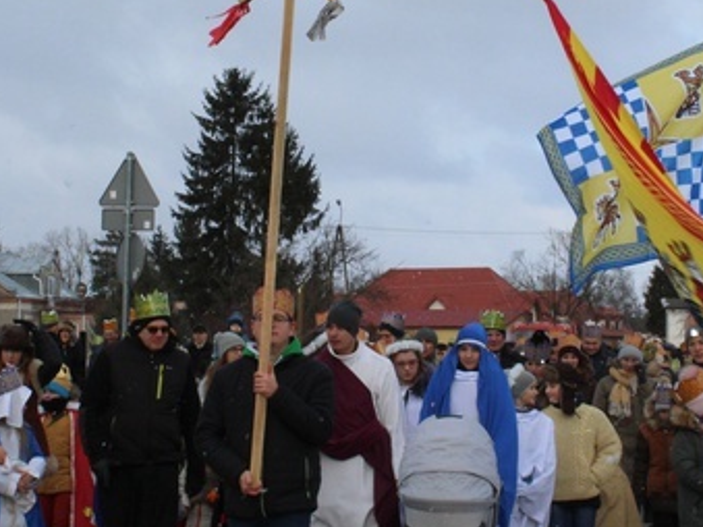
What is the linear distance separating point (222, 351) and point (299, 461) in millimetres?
5278

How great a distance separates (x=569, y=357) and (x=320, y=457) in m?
4.05

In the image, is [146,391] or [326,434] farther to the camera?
[146,391]

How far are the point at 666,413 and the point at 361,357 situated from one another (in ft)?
9.32

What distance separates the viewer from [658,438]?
11947 millimetres

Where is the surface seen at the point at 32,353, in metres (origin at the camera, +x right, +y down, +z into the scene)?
(-2.12, 0.60, 9.94)

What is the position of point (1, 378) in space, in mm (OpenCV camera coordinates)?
(-2224, 728, 9501)

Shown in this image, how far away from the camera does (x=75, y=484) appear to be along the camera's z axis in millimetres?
10260

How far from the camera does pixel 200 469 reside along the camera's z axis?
10813 millimetres

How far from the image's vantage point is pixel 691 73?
13.5 metres

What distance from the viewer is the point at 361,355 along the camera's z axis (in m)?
8.94

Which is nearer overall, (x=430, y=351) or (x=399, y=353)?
(x=399, y=353)

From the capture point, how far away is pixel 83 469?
411 inches

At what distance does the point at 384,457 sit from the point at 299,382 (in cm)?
163

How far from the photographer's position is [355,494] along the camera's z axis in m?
8.90

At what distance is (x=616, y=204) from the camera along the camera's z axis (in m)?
13.5

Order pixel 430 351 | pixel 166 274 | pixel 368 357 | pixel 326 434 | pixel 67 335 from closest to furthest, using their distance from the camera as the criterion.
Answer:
1. pixel 326 434
2. pixel 368 357
3. pixel 430 351
4. pixel 67 335
5. pixel 166 274

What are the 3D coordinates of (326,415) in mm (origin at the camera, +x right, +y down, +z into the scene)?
(-123, 757, 7443)

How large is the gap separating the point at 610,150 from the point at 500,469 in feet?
10.3

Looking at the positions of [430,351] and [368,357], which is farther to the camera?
[430,351]

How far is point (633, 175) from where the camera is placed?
6389 millimetres

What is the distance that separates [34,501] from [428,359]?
3.89 m

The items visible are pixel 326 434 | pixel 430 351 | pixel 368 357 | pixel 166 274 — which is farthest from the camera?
pixel 166 274
